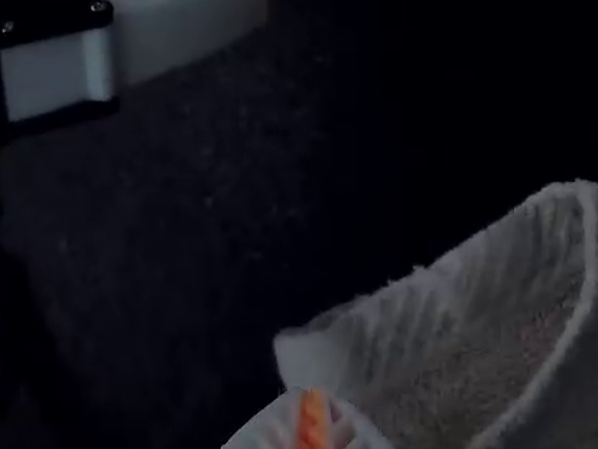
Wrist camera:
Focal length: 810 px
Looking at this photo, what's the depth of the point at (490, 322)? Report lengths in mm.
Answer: 155 mm.
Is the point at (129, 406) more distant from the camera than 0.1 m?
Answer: yes
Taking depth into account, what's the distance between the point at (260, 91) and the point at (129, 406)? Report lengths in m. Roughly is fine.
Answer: approx 0.13 m
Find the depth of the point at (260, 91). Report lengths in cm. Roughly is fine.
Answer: The depth is 30 cm.
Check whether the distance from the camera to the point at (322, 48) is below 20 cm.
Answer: no
